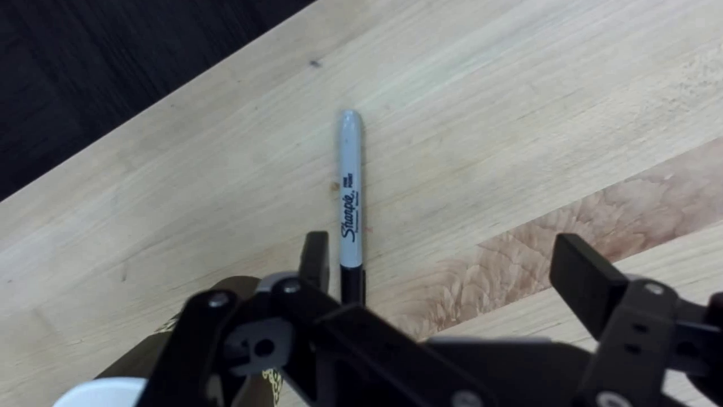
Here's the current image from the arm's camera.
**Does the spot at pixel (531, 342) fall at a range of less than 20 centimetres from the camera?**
Yes.

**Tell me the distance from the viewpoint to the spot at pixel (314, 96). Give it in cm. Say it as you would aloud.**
Twenty-two centimetres.

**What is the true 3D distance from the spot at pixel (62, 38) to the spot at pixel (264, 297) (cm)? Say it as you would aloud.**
One hundred thirty-four centimetres.

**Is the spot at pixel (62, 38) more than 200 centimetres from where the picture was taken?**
No.

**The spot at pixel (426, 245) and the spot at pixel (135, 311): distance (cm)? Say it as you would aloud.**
Nineteen centimetres.

